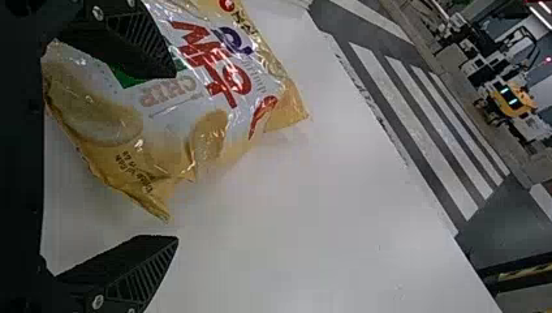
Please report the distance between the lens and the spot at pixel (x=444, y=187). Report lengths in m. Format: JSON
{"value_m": 2.678}
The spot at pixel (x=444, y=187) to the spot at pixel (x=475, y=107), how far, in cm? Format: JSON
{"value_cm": 420.8}
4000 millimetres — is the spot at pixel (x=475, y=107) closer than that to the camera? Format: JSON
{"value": false}
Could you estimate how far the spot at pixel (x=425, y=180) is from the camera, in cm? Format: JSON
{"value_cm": 247.0}
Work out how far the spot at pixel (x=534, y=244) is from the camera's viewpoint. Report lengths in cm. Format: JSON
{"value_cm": 345.1}
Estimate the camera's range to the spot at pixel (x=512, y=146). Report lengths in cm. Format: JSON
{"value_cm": 583.3}
